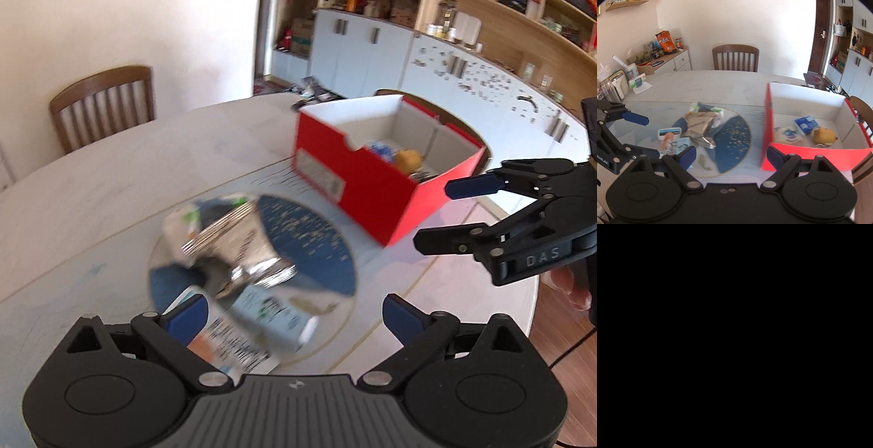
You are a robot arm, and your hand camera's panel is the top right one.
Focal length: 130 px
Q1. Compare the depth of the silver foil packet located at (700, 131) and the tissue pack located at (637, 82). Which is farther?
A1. tissue pack

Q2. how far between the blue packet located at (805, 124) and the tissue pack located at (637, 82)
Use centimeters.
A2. 80.7

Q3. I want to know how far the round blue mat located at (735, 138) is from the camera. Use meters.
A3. 0.340

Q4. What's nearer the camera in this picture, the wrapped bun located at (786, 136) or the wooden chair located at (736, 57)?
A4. wrapped bun

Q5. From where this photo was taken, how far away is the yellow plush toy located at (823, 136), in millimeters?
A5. 271

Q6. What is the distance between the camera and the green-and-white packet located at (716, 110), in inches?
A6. 13.7

